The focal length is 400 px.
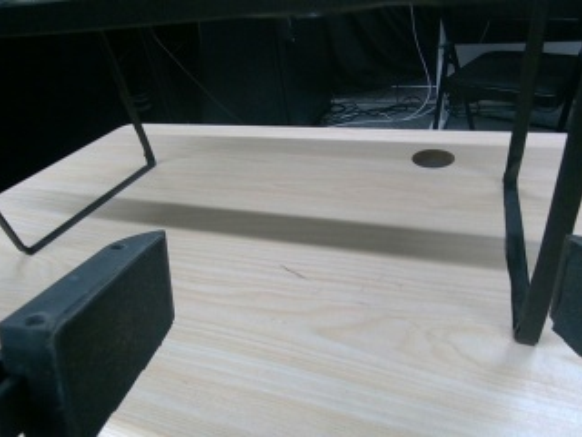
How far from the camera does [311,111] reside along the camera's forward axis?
2.18 m

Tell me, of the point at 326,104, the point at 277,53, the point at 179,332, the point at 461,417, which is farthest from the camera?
the point at 326,104

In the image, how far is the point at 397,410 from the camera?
0.23 m

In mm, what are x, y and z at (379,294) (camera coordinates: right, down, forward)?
(69, 59, 304)

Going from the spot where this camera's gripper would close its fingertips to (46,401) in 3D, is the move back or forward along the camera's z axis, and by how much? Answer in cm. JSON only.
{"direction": "back", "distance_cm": 5.1}

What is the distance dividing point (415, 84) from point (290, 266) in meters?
2.20

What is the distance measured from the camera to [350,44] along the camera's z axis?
7.486 ft

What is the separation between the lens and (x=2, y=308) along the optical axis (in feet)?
1.16

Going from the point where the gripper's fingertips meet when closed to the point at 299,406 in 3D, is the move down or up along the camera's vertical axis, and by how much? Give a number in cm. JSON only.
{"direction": "down", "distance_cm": 10.6}

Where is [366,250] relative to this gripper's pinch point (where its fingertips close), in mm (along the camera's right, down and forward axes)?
(49, 22, 234)

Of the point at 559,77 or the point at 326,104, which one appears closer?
the point at 559,77

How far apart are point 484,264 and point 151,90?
154.8cm

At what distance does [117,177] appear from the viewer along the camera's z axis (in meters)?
0.55

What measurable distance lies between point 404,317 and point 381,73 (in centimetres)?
226.4

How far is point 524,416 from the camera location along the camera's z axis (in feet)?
0.71

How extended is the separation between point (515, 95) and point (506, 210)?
1.00m

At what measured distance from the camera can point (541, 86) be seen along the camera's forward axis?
1.14m

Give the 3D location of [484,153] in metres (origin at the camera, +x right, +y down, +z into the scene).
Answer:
(0.235, -0.078, 0.462)

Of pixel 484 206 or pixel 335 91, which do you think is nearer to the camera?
pixel 484 206

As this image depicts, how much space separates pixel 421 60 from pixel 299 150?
6.361 feet

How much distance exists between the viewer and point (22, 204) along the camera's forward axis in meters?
0.52

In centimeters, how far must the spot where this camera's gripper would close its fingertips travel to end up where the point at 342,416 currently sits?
16.2

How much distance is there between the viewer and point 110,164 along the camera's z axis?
59.4 cm

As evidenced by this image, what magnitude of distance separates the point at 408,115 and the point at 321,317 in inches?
81.90

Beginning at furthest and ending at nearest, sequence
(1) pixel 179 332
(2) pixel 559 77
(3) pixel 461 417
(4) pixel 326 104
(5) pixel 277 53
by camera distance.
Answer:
(4) pixel 326 104 → (5) pixel 277 53 → (2) pixel 559 77 → (1) pixel 179 332 → (3) pixel 461 417

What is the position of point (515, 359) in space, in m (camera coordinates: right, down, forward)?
(0.146, 0.092, 0.245)
